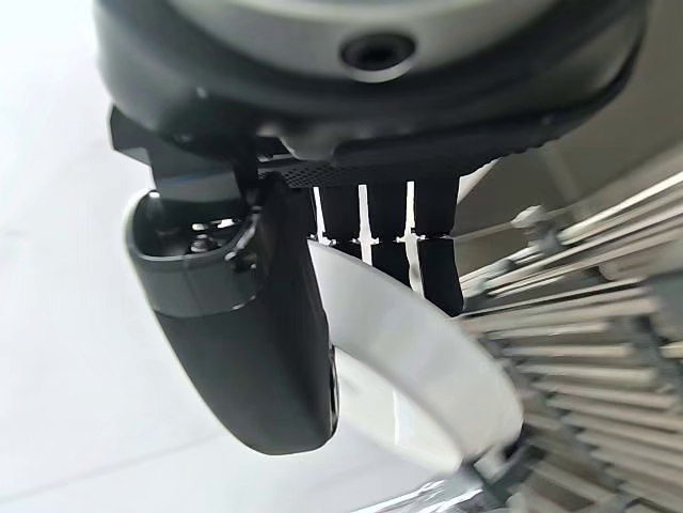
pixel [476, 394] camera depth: 11.2 centimetres
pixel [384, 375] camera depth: 10.3 centimetres
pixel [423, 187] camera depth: 12.8 centimetres
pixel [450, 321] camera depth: 10.8 centimetres
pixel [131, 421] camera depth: 45.4 centimetres
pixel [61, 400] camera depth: 45.5 centimetres
